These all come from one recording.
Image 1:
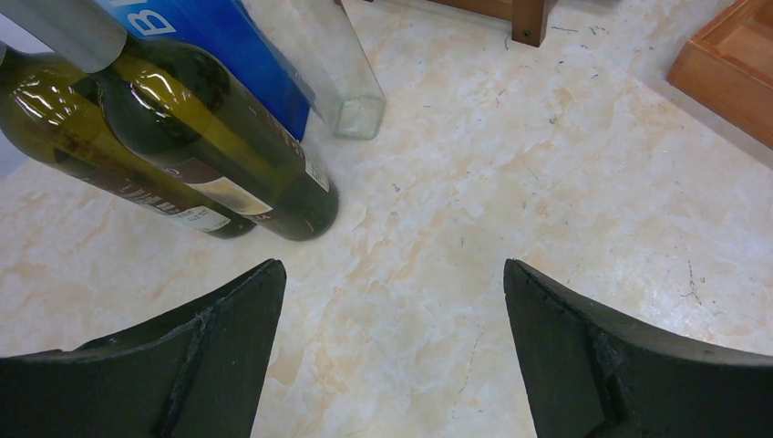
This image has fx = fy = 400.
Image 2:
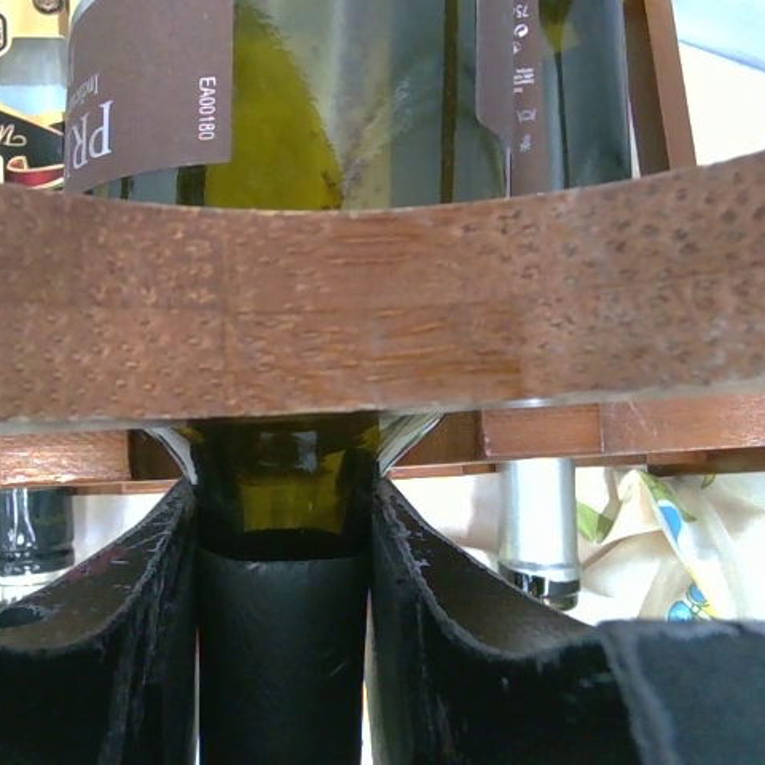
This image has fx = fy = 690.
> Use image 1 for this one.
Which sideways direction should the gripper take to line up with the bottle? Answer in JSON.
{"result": "left"}
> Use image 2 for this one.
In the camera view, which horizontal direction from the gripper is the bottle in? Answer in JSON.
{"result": "left"}
